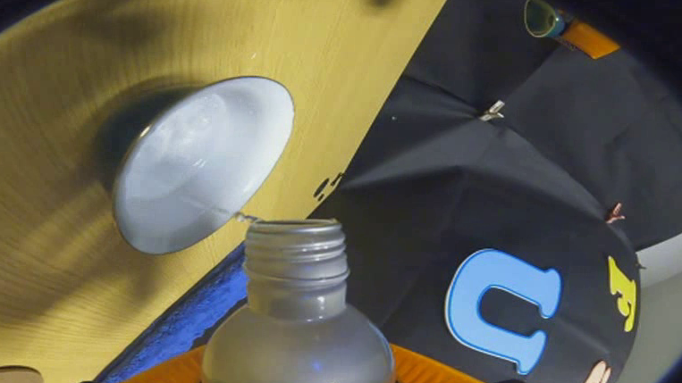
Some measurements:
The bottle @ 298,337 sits 76 millimetres from the camera.
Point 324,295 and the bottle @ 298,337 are 17 millimetres apart.
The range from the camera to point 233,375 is 68 millimetres.
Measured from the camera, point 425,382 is 85 millimetres away.
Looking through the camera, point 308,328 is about 79 millimetres away.
